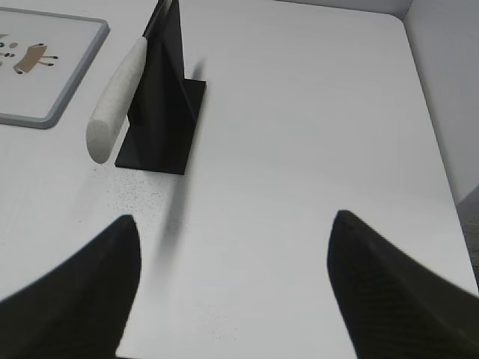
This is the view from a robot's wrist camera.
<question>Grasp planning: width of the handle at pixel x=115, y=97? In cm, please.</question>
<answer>Something like 2.2cm.</answer>
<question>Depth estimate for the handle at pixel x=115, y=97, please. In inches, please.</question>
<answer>Maybe 10.8in.</answer>
